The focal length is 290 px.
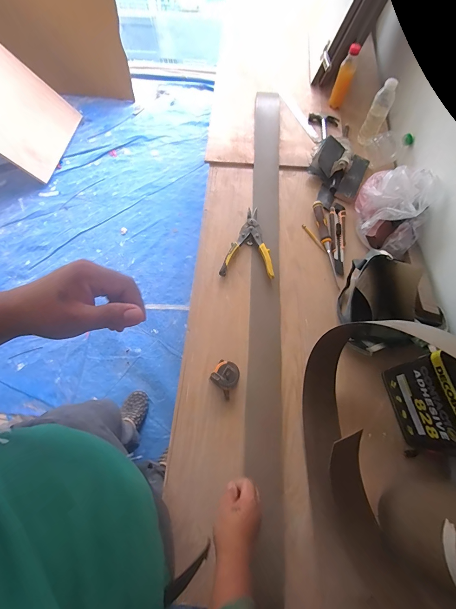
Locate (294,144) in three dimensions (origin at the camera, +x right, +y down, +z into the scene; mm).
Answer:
(227, -546, 1001)

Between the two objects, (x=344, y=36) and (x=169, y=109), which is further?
(x=169, y=109)

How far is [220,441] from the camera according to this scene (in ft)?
2.107

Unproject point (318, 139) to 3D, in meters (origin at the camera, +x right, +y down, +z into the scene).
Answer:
(0.313, -0.571, 1.017)

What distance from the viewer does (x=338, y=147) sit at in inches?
36.50

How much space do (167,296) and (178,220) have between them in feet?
1.510

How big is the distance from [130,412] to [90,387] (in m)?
0.244

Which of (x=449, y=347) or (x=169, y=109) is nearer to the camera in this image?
(x=449, y=347)

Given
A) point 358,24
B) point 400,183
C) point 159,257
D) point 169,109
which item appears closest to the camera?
point 400,183

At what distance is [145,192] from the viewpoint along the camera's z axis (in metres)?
1.759

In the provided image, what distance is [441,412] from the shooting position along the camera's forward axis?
530 mm

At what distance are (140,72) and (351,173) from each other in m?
2.169

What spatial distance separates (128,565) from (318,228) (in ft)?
2.733

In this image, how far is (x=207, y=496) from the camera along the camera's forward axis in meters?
0.611

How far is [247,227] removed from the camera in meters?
0.849

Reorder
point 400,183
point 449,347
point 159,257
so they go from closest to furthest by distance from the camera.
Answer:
1. point 449,347
2. point 400,183
3. point 159,257

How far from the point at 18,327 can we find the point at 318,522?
66.2 cm

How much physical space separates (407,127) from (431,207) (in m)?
0.319

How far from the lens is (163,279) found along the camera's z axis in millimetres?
1556

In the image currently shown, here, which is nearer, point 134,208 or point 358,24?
point 358,24

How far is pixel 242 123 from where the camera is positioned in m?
1.015

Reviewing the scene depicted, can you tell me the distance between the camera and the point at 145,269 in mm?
1564

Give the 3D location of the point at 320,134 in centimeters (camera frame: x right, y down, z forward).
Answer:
(32.2, -59.0, 102.0)
